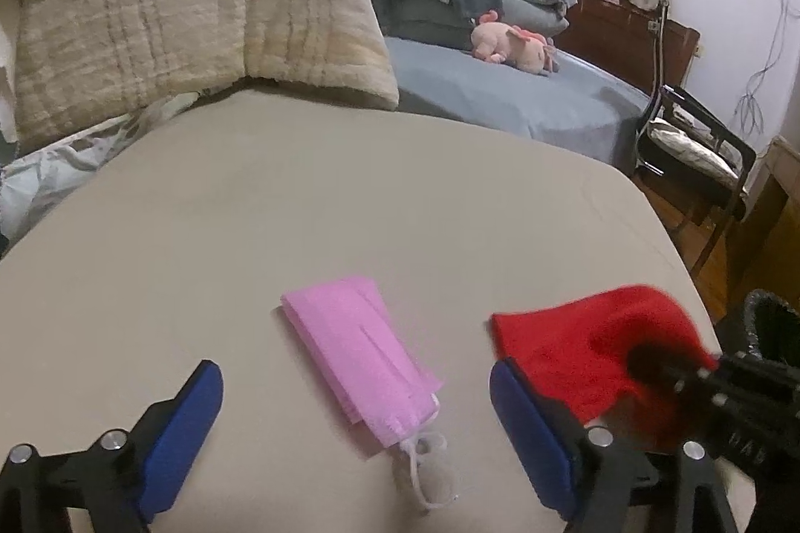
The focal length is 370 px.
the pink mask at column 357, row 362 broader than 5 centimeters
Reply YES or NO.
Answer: NO
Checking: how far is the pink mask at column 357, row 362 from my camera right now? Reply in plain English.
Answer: 15.2 centimeters from the camera.
